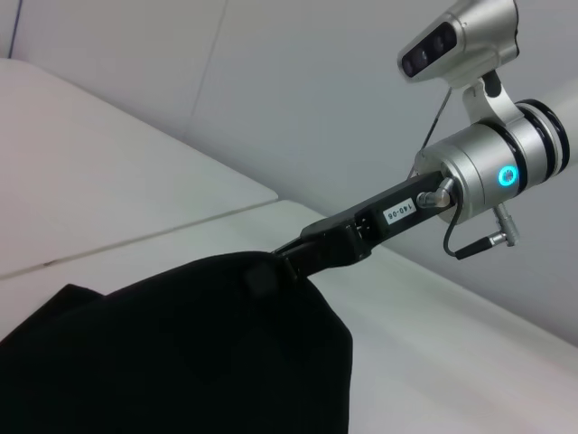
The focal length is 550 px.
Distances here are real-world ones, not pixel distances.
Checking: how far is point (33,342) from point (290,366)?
About 16.7 cm, straight-line.

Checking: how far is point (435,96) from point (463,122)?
About 5.2 cm, straight-line.

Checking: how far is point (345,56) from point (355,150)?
About 13.4 cm, straight-line.

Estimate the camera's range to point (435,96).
75.5 cm, roughly.

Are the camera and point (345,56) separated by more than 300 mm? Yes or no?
yes

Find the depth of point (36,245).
About 45.8 cm from the camera.

